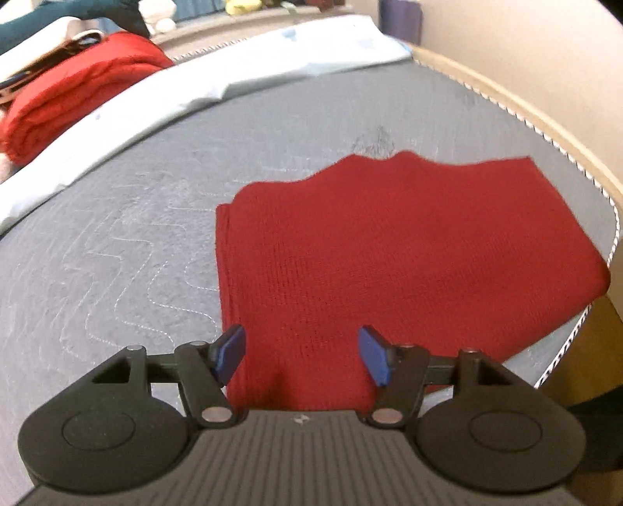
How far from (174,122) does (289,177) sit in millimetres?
399

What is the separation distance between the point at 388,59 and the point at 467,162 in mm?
561

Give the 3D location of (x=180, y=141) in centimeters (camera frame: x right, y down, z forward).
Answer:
(-27.9, -26.6, 56.6)

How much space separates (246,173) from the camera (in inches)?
18.91

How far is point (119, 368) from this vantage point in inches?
3.13

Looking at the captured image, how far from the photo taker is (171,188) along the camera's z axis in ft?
1.560

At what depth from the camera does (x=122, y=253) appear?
0.401 meters

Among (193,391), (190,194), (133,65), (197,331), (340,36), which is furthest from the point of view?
(340,36)

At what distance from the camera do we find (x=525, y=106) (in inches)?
22.58

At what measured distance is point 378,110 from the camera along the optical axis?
1.941ft

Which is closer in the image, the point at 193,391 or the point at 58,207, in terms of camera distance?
the point at 193,391

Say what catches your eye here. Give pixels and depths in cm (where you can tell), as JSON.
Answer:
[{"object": "pale blue sheet", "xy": [218, 78], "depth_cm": 65.2}, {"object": "red knit garment", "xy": [389, 249]}, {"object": "grey quilted mattress", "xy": [156, 195], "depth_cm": 47.0}]

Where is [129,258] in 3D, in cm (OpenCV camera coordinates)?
(-27.3, -0.4, 39.4)

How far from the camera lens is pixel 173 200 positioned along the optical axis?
0.458 metres

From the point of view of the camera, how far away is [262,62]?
0.693 meters

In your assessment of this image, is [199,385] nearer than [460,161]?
Yes

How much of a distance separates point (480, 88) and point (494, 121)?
198 millimetres

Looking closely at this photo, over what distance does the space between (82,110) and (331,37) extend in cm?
78.9
